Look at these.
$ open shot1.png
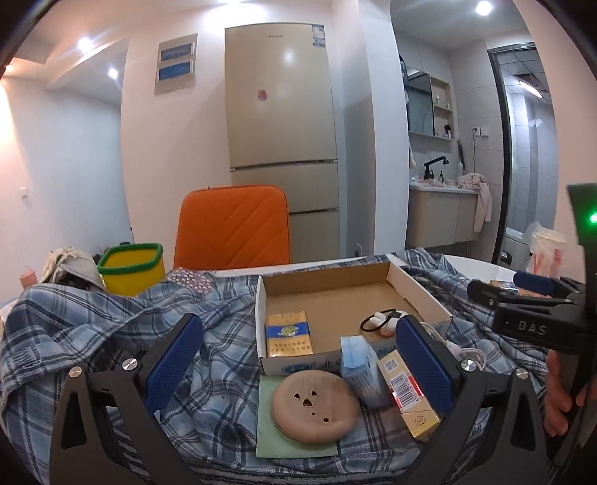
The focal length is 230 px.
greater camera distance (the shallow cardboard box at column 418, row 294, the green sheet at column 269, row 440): the shallow cardboard box
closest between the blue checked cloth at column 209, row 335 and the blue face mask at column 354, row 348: the blue face mask
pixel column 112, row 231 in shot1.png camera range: 95.0 inches
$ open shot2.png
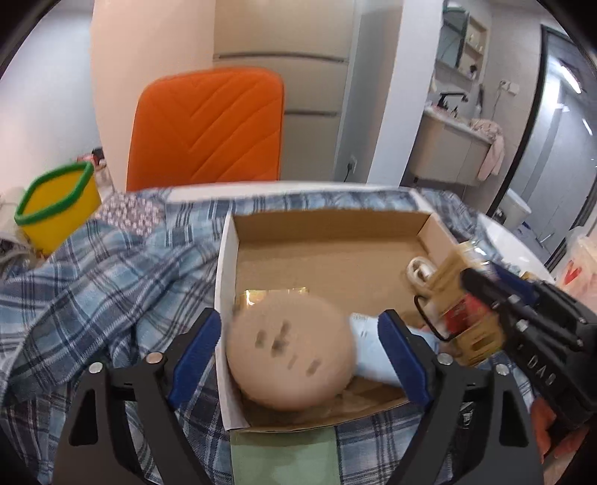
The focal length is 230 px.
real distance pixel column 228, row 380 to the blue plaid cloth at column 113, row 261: 6.5 inches
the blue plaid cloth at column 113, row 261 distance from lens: 6.7 inches
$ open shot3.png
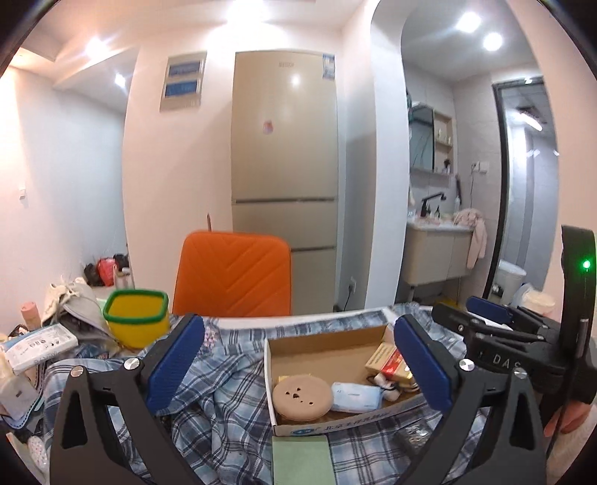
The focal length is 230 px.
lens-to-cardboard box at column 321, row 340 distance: 15.6 inches
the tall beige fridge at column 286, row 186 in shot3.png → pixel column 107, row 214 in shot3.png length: 112.7 inches
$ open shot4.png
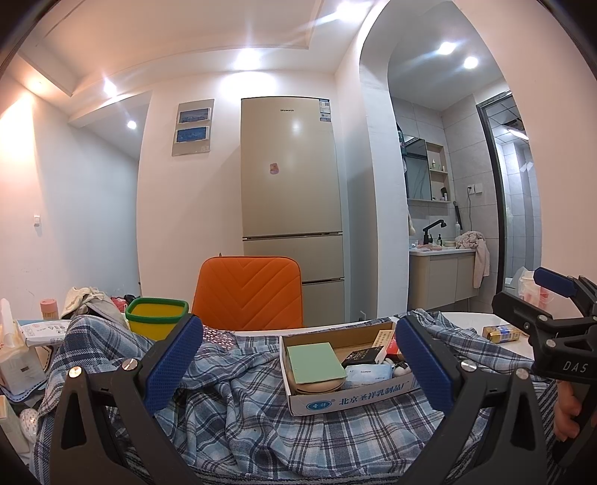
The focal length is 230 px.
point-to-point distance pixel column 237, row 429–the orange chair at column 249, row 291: 17.8 inches
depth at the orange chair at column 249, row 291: 25.0 inches
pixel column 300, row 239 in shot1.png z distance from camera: 45.8 inches
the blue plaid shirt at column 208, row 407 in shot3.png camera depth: 9.4 inches
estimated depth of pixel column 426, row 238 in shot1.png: 54.7 inches
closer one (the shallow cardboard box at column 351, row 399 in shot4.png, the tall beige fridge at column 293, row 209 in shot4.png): the shallow cardboard box
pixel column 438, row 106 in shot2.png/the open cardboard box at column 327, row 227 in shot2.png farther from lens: pixel column 438, row 106 in shot2.png
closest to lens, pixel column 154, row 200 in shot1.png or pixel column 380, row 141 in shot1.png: pixel column 380, row 141 in shot1.png
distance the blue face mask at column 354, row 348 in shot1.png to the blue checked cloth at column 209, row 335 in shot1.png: 8.0 inches
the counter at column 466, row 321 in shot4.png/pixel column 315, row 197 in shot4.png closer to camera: the counter at column 466, row 321 in shot4.png
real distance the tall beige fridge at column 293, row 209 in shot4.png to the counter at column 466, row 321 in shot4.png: 36.5 inches
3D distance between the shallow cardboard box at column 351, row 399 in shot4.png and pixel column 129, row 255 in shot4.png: 143.0 inches
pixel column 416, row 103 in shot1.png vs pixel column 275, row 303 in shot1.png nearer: pixel column 275, row 303 in shot1.png
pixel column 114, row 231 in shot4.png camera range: 97.6 inches
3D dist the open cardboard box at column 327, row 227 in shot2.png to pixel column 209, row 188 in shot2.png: 7.8 inches
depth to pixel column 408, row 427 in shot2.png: 4.8 inches
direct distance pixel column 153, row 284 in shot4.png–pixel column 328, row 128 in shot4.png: 65.5 inches
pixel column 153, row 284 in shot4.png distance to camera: 60.4 inches
